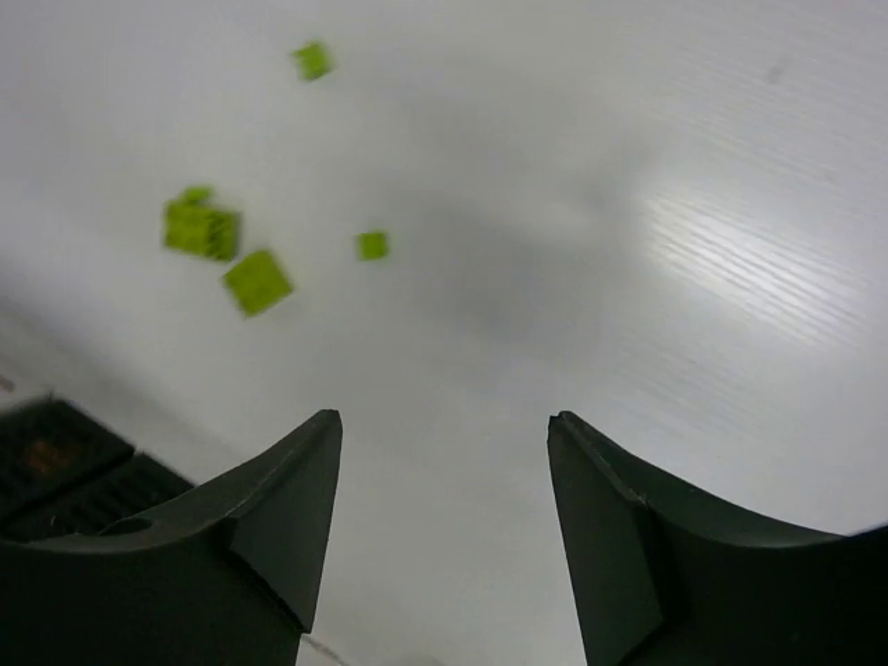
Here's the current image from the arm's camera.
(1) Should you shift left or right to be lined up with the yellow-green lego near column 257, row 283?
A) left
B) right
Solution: A
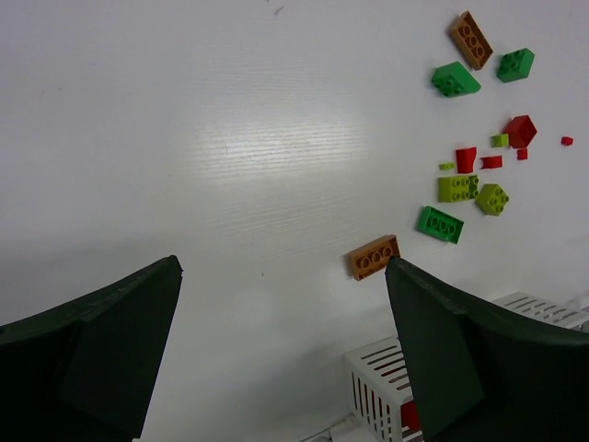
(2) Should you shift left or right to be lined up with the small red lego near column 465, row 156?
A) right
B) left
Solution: A
